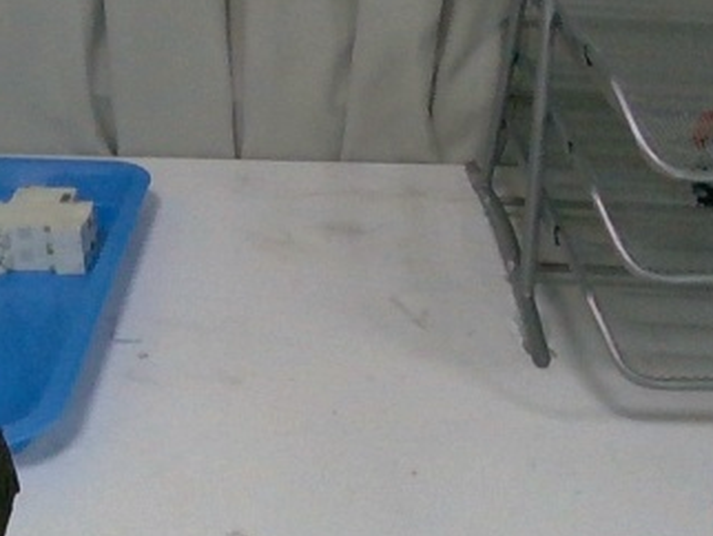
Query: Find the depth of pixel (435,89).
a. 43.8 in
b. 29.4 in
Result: b
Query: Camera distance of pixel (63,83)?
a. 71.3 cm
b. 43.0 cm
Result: a
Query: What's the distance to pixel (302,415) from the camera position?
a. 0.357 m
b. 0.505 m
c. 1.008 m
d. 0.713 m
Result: b
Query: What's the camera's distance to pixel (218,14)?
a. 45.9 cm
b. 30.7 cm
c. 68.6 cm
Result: c
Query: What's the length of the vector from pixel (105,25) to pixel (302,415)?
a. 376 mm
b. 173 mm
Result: a
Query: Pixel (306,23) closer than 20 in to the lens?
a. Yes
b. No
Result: b
